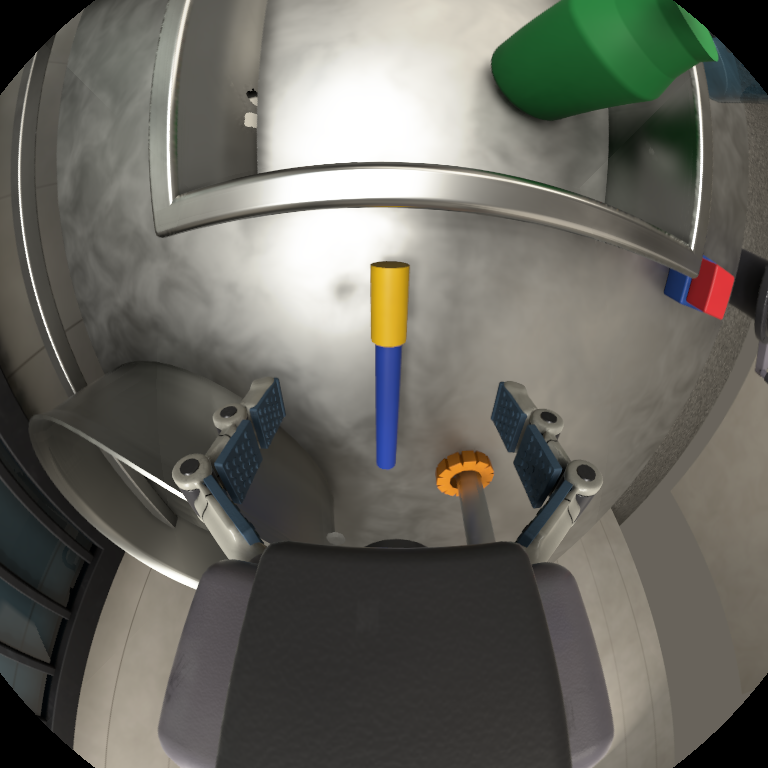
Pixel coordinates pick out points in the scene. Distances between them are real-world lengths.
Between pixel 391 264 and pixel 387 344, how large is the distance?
55mm

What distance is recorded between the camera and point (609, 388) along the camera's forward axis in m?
0.266

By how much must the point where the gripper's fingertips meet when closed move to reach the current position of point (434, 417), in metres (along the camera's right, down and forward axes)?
(0.049, 0.027, 0.152)

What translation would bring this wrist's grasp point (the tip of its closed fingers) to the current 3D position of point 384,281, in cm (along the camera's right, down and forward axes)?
(-0.2, -7.1, 3.3)

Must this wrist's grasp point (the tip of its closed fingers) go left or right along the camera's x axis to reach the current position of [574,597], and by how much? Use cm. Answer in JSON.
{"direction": "right", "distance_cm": 3.3}

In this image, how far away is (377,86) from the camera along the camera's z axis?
125 mm

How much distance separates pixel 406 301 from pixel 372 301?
0.023 metres

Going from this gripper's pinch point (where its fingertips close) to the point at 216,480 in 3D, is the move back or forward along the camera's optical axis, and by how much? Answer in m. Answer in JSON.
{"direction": "back", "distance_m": 0.055}

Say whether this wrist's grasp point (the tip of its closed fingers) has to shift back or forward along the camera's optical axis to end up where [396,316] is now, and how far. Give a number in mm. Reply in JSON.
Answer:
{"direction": "forward", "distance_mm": 47}

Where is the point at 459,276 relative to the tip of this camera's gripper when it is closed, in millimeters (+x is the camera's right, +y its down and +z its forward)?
(56, -90, 70)

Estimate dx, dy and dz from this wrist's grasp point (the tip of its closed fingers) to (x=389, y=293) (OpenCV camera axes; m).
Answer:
(0.001, -0.064, 0.038)

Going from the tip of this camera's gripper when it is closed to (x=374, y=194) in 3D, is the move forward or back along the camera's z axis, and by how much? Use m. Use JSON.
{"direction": "back", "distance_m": 0.043}

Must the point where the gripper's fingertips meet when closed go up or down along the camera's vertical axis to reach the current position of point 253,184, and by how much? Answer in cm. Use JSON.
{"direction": "up", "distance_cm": 8.9}

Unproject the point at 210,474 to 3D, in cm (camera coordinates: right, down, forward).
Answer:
(-5.7, 3.0, 8.1)

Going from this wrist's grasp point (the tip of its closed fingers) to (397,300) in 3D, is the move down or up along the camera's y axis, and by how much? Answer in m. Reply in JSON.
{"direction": "up", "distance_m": 0.060}

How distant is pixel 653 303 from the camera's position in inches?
7.99

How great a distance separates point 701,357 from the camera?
0.231 meters

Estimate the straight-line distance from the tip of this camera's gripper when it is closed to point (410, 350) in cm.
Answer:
11.6

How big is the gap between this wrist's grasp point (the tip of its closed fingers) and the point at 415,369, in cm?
12.4

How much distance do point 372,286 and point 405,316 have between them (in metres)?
0.030
